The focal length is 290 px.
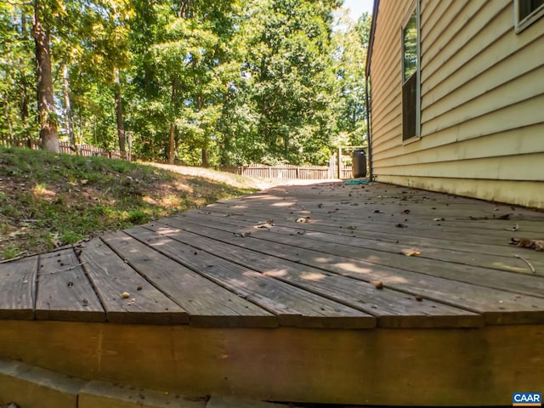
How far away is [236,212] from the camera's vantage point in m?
3.10

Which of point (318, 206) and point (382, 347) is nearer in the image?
point (382, 347)

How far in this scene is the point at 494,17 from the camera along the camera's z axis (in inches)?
88.8

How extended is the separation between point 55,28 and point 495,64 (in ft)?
32.1

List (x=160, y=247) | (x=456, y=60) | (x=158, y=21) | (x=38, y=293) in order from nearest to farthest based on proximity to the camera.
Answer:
(x=38, y=293) < (x=160, y=247) < (x=456, y=60) < (x=158, y=21)

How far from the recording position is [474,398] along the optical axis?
73cm

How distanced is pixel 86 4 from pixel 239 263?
31.4 ft

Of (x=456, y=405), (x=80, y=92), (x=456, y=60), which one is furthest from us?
(x=80, y=92)

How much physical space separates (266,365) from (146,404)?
14.7 inches

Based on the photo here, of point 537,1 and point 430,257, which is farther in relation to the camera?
point 537,1

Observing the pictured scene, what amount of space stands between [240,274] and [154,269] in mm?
429

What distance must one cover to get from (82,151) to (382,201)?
12.3 m

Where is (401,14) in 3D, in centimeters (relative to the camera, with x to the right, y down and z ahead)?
(211, -308, 475)

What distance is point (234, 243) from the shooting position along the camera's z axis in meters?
1.73

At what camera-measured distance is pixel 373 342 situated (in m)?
0.75

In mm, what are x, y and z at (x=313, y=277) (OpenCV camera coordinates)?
(151, 270, 1071)

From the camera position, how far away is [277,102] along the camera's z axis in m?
19.6

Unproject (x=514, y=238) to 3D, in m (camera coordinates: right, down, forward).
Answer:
(1.12, 0.16, 1.35)

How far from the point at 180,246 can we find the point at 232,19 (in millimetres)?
17261

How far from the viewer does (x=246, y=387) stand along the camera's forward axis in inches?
32.6

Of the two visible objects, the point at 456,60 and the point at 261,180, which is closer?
the point at 456,60

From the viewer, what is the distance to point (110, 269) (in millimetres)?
1349

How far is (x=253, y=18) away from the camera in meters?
18.3
